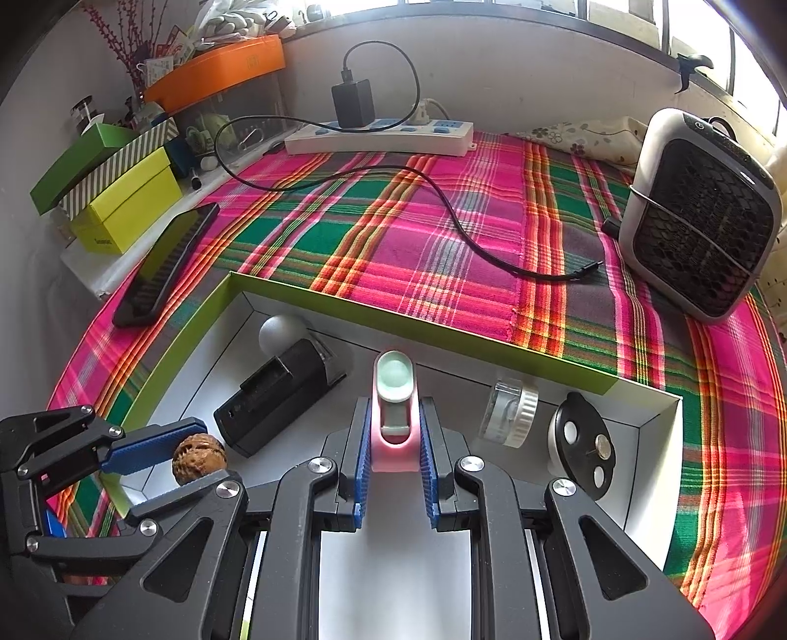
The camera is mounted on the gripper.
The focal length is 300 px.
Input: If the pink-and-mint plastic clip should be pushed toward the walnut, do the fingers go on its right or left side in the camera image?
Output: right
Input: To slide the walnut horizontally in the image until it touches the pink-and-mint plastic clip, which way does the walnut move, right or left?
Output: right
